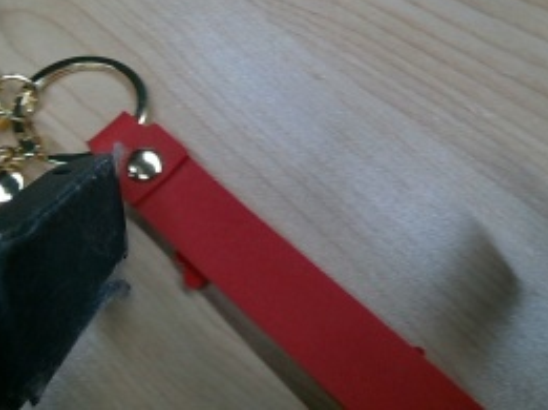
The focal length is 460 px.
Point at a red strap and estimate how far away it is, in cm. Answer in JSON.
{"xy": [366, 366], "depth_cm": 8.5}
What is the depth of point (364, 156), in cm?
11.1
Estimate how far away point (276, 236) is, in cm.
9.5
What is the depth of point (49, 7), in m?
0.117
